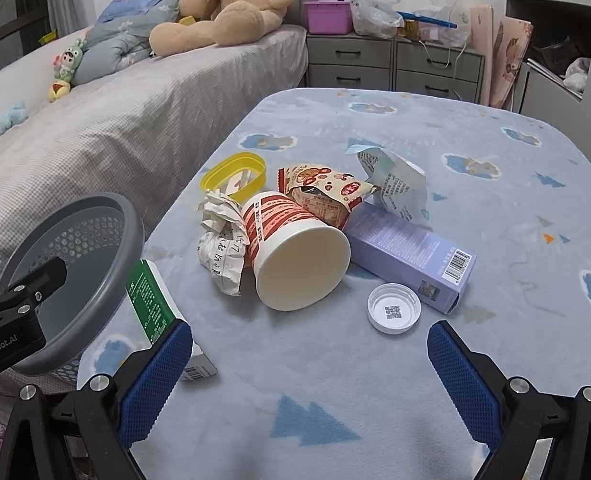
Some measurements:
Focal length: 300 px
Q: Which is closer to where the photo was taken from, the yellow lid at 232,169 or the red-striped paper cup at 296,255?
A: The red-striped paper cup
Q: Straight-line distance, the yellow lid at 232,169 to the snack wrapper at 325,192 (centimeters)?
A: Approximately 16.6 centimeters
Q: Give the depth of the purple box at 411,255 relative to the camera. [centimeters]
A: Approximately 20.9 centimeters
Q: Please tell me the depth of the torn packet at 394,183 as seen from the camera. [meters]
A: Approximately 0.204 meters
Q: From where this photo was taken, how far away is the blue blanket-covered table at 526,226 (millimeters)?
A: Approximately 256 millimeters
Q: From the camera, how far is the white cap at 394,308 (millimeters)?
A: Approximately 214 millimeters
